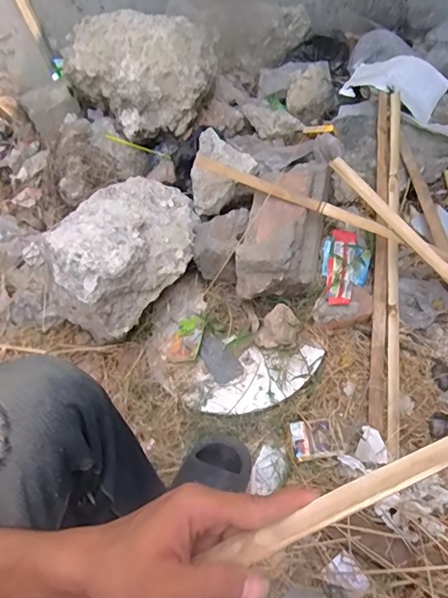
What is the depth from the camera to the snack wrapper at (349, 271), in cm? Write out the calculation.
Edge pixels: (347, 230), (344, 305)
Physical size parallel to the image plane ≈ 16.7 cm
Apparent size = √((347 − 344)² + (305 − 230)²) = 75 px
Focal length ≈ 440 px
Depth = focal length × physical size / apparent size = 440 × 16.7 / 75 = 98.0 cm
